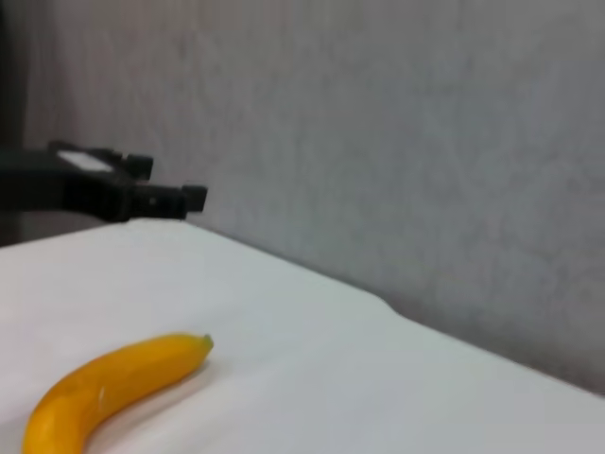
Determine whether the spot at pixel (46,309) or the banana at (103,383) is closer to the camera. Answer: It's the banana at (103,383).
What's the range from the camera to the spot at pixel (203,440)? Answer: About 403 mm.
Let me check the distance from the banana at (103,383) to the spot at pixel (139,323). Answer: Somewhere around 156 mm.
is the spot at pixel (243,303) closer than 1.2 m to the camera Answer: yep
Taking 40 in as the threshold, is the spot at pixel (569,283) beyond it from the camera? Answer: nope
